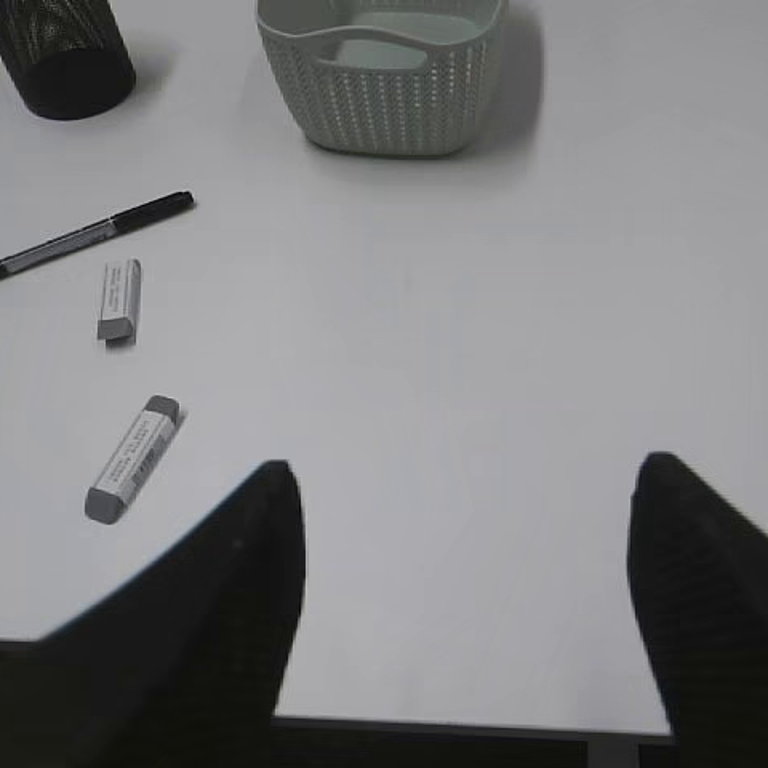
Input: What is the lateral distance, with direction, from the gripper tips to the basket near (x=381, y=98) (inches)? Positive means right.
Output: -1.8
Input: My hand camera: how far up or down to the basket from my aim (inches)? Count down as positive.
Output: -0.7
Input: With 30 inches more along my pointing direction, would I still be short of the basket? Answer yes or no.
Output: No.
